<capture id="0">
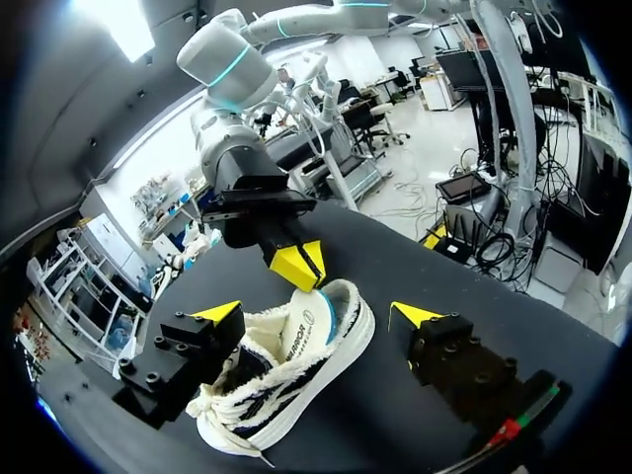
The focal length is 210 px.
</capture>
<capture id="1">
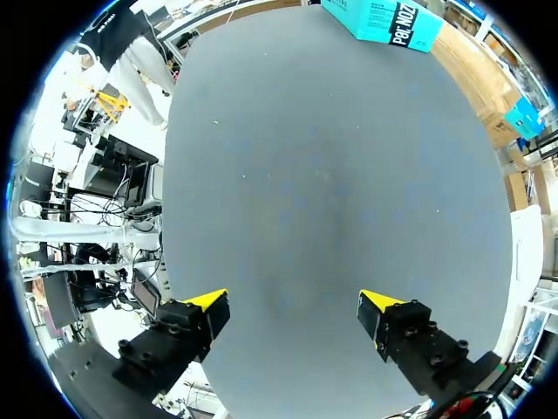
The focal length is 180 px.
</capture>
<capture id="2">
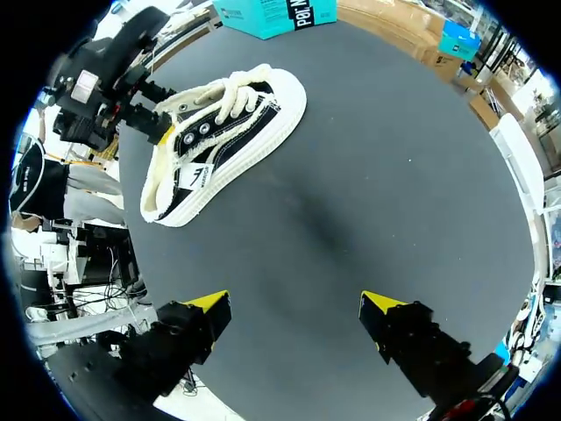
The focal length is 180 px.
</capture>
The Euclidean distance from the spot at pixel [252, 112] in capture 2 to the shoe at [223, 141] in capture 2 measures 44 millimetres.
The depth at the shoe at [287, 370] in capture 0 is 120 millimetres.
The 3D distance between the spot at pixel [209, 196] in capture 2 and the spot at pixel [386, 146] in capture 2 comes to 231 millimetres.
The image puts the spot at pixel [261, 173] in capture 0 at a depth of 205 millimetres.
